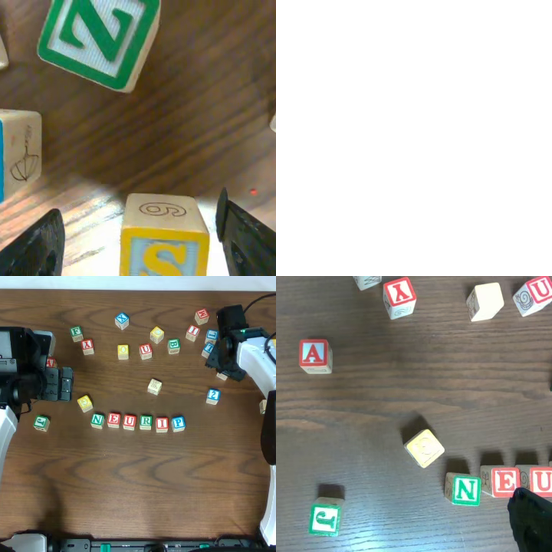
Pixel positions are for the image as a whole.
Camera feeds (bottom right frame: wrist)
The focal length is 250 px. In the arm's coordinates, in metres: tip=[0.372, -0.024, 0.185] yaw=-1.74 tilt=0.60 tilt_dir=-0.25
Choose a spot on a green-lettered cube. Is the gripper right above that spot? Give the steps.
Green-lettered cube: pixel (325, 519)
Where the gripper would land: (378, 467)
Offset right in the picture ≈ -0.052 m
Offset up in the picture ≈ -0.050 m
Picture right, in the arm's axes = (cos(yaw), sin(yaw)) = (cos(-1.74), sin(-1.74)) = (-0.168, -0.986)
Picture up, in the arm's axes = (-sin(yaw), cos(yaw)) = (0.986, -0.168)
Move = offset right × picture right + offset up × picture up = -0.052 × (-0.168, -0.986) + (-0.050) × (0.986, -0.168) = (-0.041, 0.060) m
Goal = tip + move = (0.372, -0.024) + (-0.041, 0.060) = (0.331, 0.036) m
Distance to move = √((-0.041)² + 0.060²) = 0.073 m
Lined up (within 0.02 m)? 0.073 ≥ 0.02, so no
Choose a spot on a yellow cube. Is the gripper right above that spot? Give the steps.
Yellow cube: pixel (424, 448)
Where the gripper would land: (378, 467)
Offset right in the picture ≈ 0.047 m
Offset up in the picture ≈ 0.023 m
Picture right, in the arm's axes = (cos(yaw), sin(yaw)) = (cos(-1.74), sin(-1.74)) = (-0.168, -0.986)
Picture up, in the arm's axes = (-sin(yaw), cos(yaw)) = (0.986, -0.168)
Move = offset right × picture right + offset up × picture up = 0.047 × (-0.168, -0.986) + 0.023 × (0.986, -0.168) = (0.015, -0.050) m
Goal = tip + move = (0.372, -0.024) + (0.015, -0.050) = (0.387, -0.074) m
Distance to move = √(0.015² + (-0.050)²) = 0.052 m
Lined up (within 0.02 m)? 0.052 ≥ 0.02, so no
